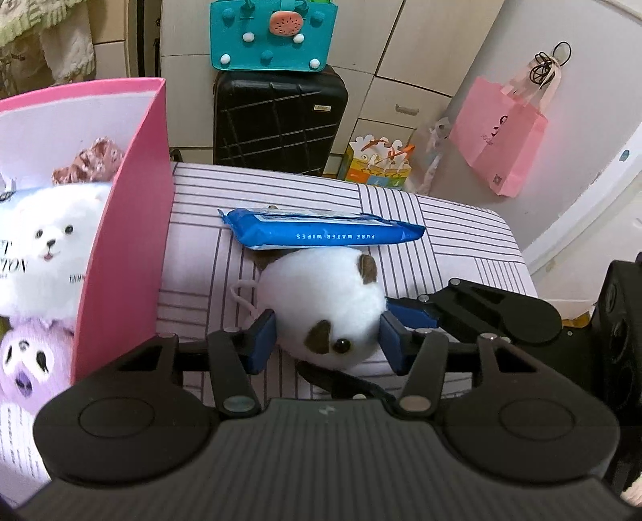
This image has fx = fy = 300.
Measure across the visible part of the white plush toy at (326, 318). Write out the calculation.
Actual span ≈ 7.3 cm
Edge pixels: (289, 253), (354, 367)
Apparent span = sqrt((354 - 289)^2 + (367 - 253)^2) = 131 px
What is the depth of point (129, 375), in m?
0.06
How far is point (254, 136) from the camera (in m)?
0.77
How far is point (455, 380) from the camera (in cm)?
21.3
